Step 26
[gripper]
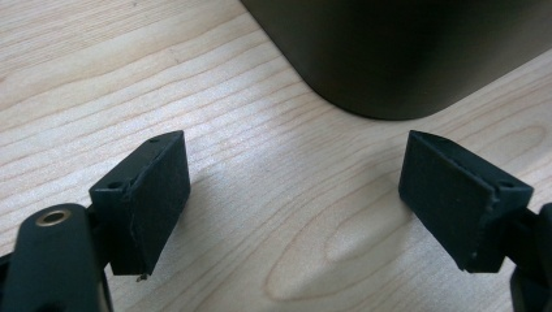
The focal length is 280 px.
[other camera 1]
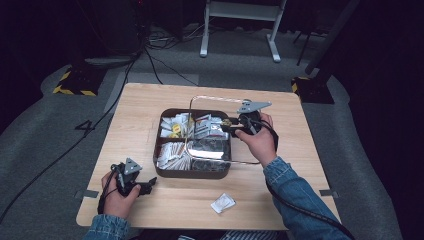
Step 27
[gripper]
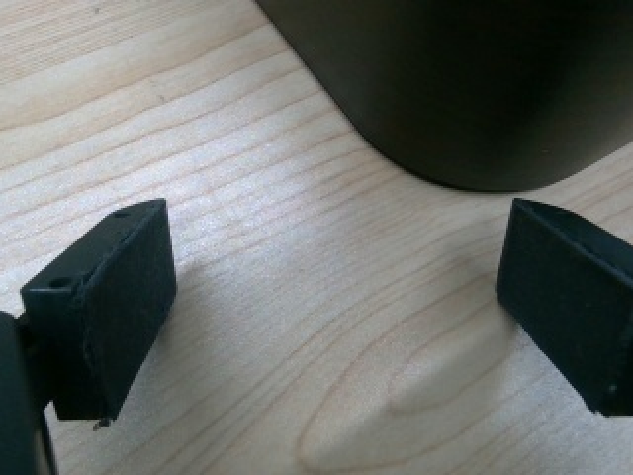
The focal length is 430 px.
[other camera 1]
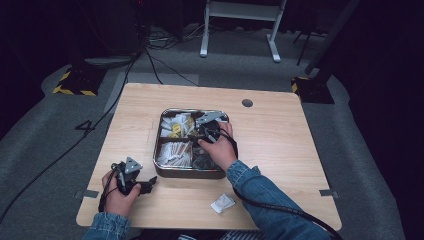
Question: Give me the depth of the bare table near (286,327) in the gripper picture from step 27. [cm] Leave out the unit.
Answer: 9.7

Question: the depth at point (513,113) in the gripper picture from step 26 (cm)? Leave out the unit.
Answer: 11.7

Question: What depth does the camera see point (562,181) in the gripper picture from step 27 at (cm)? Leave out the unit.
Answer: 11.6

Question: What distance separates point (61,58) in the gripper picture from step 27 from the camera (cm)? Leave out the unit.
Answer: 13.0

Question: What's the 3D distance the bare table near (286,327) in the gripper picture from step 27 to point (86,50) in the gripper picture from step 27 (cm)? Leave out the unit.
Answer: 10.7

